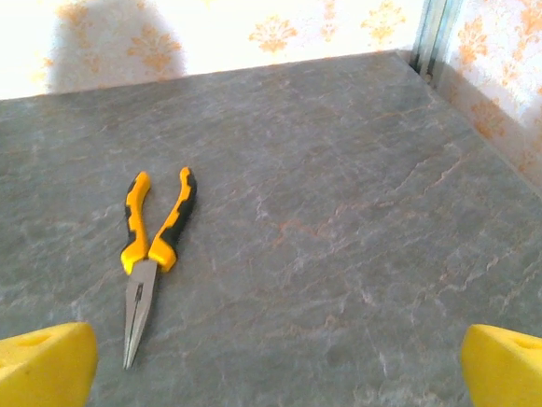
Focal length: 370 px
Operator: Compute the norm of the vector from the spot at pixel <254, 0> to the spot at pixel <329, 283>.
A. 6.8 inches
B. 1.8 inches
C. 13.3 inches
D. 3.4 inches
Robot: C.
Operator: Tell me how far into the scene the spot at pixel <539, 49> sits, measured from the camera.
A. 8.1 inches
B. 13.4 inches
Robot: B.
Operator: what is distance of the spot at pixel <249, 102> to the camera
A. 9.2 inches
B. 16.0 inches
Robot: B.
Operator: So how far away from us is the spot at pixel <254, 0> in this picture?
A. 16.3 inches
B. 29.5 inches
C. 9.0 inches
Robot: A.
